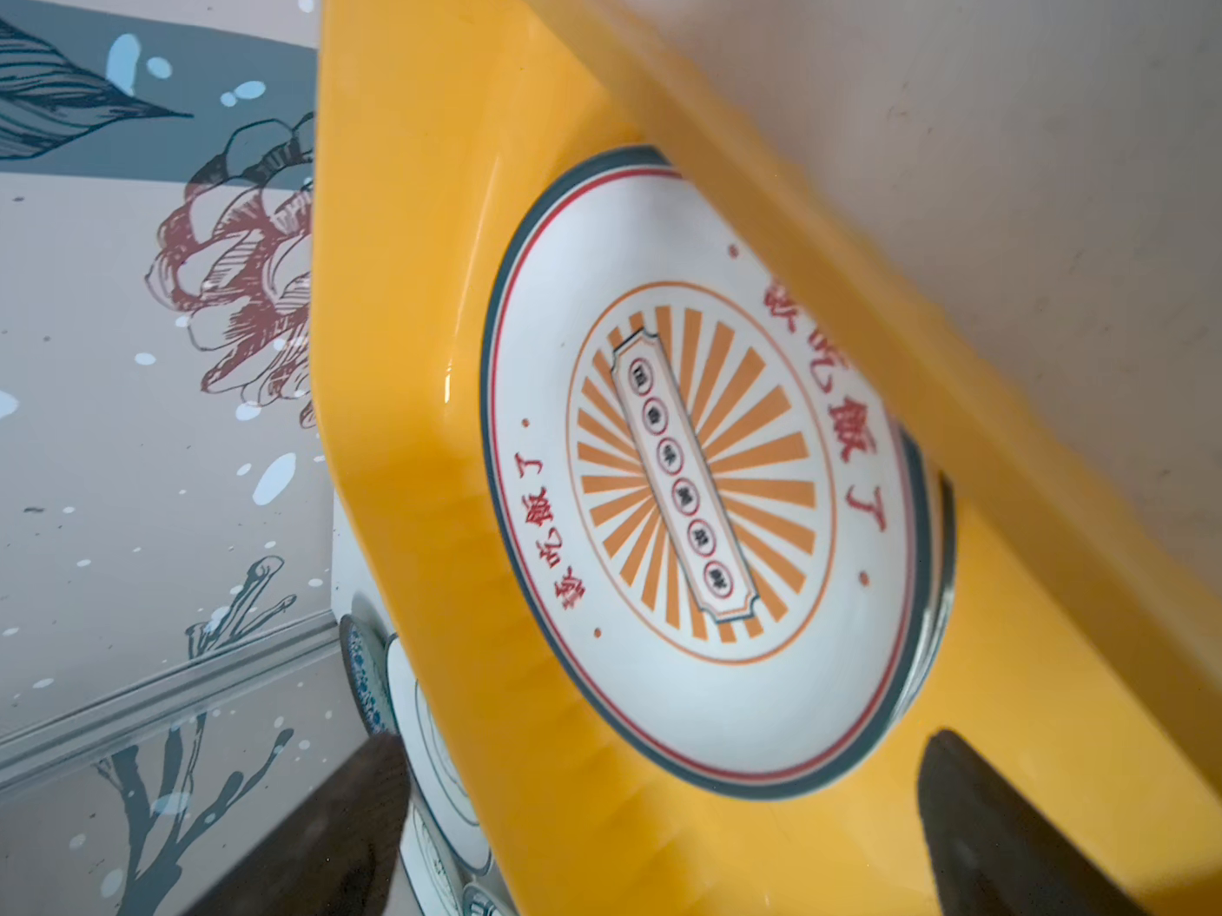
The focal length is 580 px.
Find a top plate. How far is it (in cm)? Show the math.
Position in the image: (722, 502)
Opposite edges: (501, 269), (886, 729)
Size in the image = √((886 − 501)² + (729 − 269)²) = 600 px
True size ≈ 17.6 cm
Distance from the camera = focal length × true size ÷ size in the image = 580 × 17.6 ÷ 600 = 17.0 cm
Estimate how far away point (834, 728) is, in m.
0.152
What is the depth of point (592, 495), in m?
0.218
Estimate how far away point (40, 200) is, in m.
0.328
